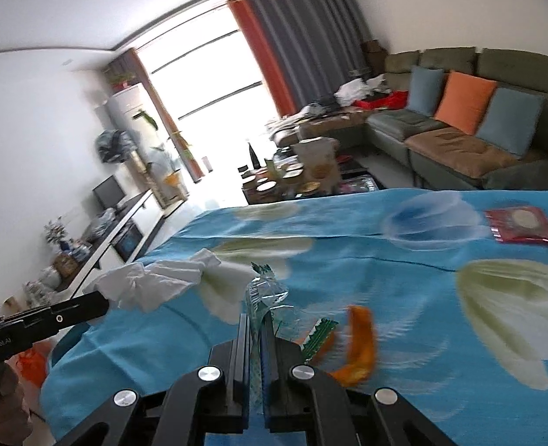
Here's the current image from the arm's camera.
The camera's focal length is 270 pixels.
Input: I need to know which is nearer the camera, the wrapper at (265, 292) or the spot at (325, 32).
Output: the wrapper at (265, 292)
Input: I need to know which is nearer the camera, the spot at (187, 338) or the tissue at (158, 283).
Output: the tissue at (158, 283)
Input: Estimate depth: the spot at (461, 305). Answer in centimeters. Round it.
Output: roughly 17 cm
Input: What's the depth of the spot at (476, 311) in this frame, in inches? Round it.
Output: roughly 6 in
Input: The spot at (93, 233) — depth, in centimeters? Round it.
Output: roughly 203 cm
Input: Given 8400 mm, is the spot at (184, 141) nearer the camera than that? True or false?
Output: true
